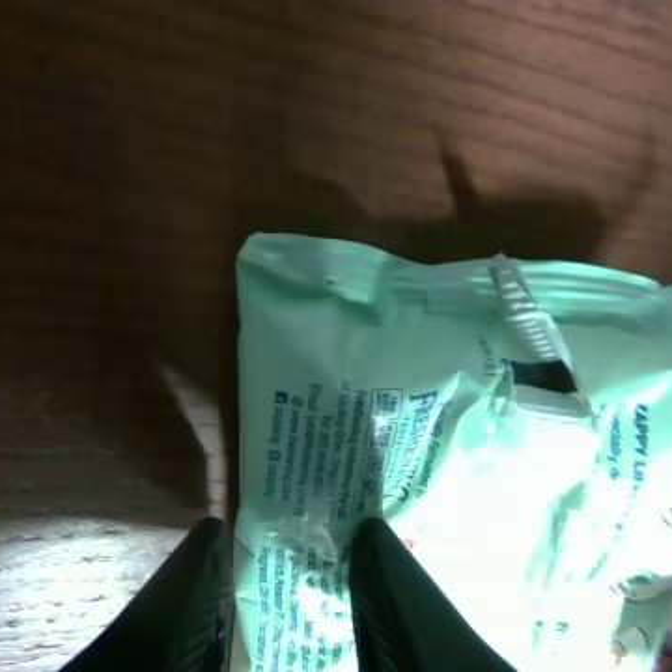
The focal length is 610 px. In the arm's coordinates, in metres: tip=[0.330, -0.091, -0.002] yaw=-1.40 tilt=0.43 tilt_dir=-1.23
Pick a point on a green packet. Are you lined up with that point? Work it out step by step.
Green packet: at (516, 404)
Spot straight below the gripper: (276, 550)
Offset right in the image ~ 0.029 m
Offset up in the image ~ 0.027 m
Image right, in the arm's axes = (cos(yaw), sin(yaw)) = (cos(-1.40), sin(-1.40)) = (0.170, -0.985)
Image up, in the arm's axes = (-sin(yaw), cos(yaw)) = (0.985, 0.170)
Move = offset right * image right + offset up * image up = 0.029 * (0.170, -0.985) + 0.027 * (0.985, 0.170) = (0.032, -0.024) m
Target = tip + move = (0.330, -0.091) + (0.032, -0.024) = (0.362, -0.115) m
Distance to move = sqrt(0.032**2 + (-0.024)**2) = 0.040 m
Lined up (within 0.02 m)? 0.040 >= 0.02, so no
